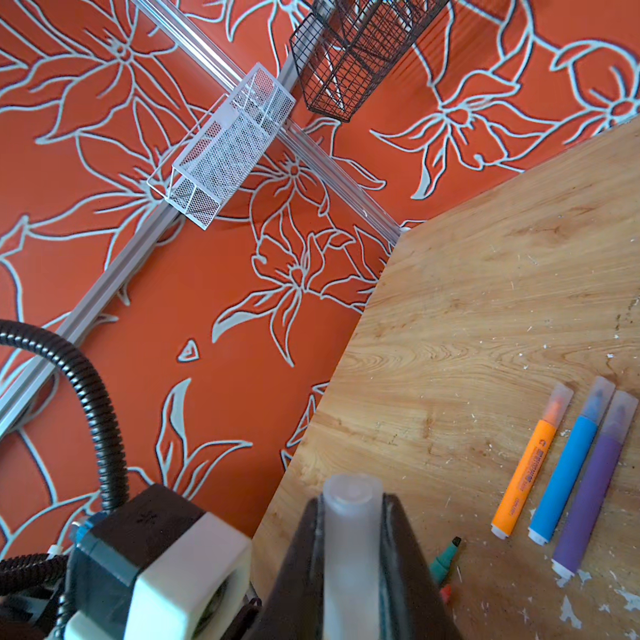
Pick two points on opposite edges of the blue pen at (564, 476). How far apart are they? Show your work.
Physical size ≈ 13.2 cm
Opposite edges: (536, 541), (607, 380)
Size in pixels = √((607 − 536)² + (541 − 380)²) = 176 px
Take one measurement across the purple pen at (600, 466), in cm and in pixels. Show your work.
Physical size ≈ 13.3 cm
Opposite edges: (561, 576), (627, 393)
Size in pixels = √((627 − 561)² + (576 − 393)²) = 195 px
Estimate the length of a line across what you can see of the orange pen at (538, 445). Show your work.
Physical size ≈ 13.3 cm
Opposite edges: (497, 536), (565, 386)
Size in pixels = √((565 − 497)² + (536 − 386)²) = 165 px
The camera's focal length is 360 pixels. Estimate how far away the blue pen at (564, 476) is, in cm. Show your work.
Depth = focal length × physical size / size in pixels = 360 × 13.2 / 176 = 27.0 cm
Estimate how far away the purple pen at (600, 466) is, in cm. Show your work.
Depth = focal length × physical size / size in pixels = 360 × 13.3 / 195 = 24.6 cm
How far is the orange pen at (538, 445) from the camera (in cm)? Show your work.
Depth = focal length × physical size / size in pixels = 360 × 13.3 / 165 = 29.0 cm
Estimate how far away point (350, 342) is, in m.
0.762
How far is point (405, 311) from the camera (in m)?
0.654
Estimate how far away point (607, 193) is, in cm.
42.2
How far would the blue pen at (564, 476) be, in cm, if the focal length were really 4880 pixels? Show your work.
Depth = focal length × physical size / size in pixels = 4880 × 13.2 / 176 = 366.0 cm
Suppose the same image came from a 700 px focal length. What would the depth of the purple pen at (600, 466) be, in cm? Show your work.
Depth = focal length × physical size / size in pixels = 700 × 13.3 / 195 = 47.7 cm
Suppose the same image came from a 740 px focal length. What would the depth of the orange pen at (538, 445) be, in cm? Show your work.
Depth = focal length × physical size / size in pixels = 740 × 13.3 / 165 = 59.6 cm
